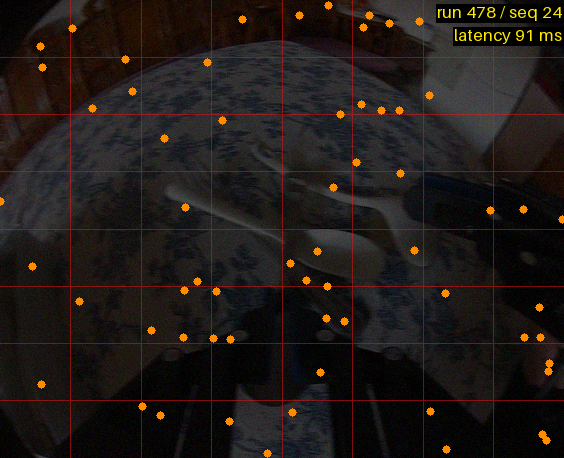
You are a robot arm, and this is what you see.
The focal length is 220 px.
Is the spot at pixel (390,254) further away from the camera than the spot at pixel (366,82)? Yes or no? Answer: No
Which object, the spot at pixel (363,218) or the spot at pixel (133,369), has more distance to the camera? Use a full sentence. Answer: Between the spot at pixel (363,218) and the spot at pixel (133,369), the greater distance from the camera belongs to the spot at pixel (363,218).
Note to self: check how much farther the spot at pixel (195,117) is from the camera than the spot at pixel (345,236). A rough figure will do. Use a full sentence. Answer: Taking the spot at pixel (345,236) as the reference, the spot at pixel (195,117) is farther away by 3 inches.
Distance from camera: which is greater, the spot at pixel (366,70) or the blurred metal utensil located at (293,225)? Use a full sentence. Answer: Of the spot at pixel (366,70) and the blurred metal utensil located at (293,225), the more remote from the camera is the spot at pixel (366,70).
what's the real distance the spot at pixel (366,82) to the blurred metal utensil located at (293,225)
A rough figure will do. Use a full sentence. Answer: The spot at pixel (366,82) and the blurred metal utensil located at (293,225) are 13 inches apart.
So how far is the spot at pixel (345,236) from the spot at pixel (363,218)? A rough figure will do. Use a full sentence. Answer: The distance from the spot at pixel (345,236) to the spot at pixel (363,218) is 1 inch.
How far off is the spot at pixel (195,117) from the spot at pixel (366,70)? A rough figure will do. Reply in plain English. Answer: Straight-line distance, the spot at pixel (366,70) to the spot at pixel (195,117): 34 inches.
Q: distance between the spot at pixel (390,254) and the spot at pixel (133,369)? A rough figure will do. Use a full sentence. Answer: A straight line from the spot at pixel (390,254) to the spot at pixel (133,369) would be 8 inches long.
